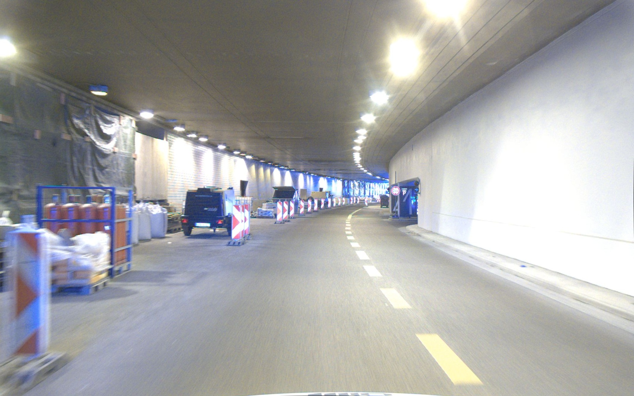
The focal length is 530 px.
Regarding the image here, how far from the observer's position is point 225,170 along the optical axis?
36.2m

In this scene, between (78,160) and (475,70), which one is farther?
(78,160)

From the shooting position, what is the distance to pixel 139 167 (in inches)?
817

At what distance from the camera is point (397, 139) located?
28.5m

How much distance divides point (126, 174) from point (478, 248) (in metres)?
12.7

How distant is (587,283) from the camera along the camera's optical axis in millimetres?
8857

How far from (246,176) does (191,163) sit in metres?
14.6

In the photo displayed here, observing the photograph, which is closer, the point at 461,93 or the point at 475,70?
the point at 475,70

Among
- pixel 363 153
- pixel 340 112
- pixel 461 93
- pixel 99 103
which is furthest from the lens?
pixel 363 153

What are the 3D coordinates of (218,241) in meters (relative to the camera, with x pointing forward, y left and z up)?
(17.97, 3.49, -1.48)

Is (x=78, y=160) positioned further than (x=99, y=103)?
No

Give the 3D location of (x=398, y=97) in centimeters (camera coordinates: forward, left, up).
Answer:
(1555, -221, 270)

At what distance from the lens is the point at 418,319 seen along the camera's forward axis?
6.76 m

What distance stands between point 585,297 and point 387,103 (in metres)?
10.6

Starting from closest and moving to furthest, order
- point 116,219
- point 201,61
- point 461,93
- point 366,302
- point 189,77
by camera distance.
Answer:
1. point 366,302
2. point 116,219
3. point 201,61
4. point 189,77
5. point 461,93

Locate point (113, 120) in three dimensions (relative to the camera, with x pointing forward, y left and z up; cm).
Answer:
(1820, 711, 242)

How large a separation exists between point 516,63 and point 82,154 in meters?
12.4

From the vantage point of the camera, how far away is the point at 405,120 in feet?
70.4

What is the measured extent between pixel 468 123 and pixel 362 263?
6631 mm

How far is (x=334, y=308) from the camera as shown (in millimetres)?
7309

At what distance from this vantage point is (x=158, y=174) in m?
23.0

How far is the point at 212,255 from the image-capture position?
532 inches

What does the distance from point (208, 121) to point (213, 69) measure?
963 cm
